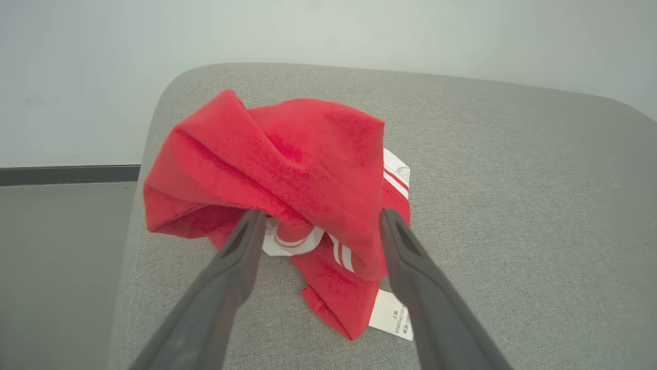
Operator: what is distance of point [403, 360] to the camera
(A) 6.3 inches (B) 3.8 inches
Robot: (A) 6.3 inches
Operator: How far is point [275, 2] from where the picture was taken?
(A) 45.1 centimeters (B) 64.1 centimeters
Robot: (A) 45.1 centimeters
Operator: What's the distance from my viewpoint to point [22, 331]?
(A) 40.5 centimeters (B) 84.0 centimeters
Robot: (A) 40.5 centimeters
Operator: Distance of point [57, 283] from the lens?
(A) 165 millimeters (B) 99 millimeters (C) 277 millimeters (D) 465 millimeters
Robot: (D) 465 millimeters
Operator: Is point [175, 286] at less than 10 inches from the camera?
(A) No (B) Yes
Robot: (B) Yes
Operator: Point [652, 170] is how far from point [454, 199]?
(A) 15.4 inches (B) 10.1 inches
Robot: (A) 15.4 inches
